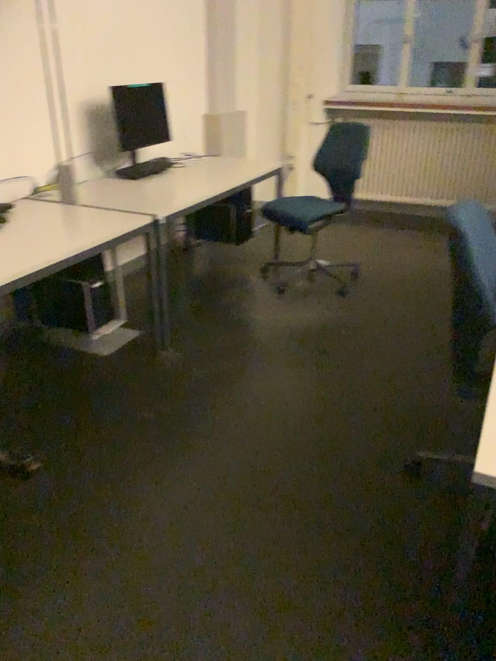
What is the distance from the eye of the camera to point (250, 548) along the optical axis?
186 centimetres

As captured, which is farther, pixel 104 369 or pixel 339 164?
pixel 339 164

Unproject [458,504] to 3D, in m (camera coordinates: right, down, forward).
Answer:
(0.71, 0.59, 2.00)

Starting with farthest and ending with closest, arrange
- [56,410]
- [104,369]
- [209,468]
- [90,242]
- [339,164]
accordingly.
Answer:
[339,164] > [104,369] > [56,410] > [90,242] > [209,468]

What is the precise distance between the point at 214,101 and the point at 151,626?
4145 millimetres

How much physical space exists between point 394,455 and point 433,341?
108cm

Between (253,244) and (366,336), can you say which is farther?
(253,244)

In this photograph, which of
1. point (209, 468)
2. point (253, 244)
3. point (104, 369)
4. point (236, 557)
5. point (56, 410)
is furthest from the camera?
point (253, 244)

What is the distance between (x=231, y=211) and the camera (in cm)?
418

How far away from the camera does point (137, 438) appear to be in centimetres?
239

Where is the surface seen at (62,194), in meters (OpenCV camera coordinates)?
(-0.91, -0.66, 2.86)

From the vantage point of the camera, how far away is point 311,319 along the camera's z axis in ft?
11.3

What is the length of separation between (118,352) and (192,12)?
113 inches

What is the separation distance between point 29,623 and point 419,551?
1163mm

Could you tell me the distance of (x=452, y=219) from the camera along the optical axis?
185 centimetres

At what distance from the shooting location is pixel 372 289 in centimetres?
388

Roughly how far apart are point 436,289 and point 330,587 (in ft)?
8.44

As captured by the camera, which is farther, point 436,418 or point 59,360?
point 59,360

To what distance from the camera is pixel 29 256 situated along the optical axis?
7.30 ft

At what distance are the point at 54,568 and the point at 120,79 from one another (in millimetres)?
3048

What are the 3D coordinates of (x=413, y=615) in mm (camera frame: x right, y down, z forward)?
(458, 786, 1635)

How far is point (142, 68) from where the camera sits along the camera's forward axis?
12.9 feet

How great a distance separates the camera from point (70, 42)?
10.8 ft
